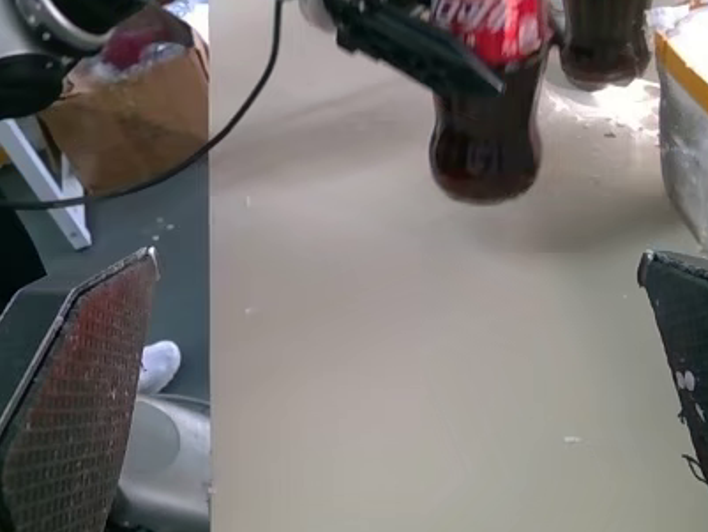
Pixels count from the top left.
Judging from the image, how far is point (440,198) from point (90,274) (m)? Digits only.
0.363

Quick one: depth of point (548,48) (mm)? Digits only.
351

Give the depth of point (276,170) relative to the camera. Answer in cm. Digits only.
47.8

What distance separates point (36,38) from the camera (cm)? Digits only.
39.9

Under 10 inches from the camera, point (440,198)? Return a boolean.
False

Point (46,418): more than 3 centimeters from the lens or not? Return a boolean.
True

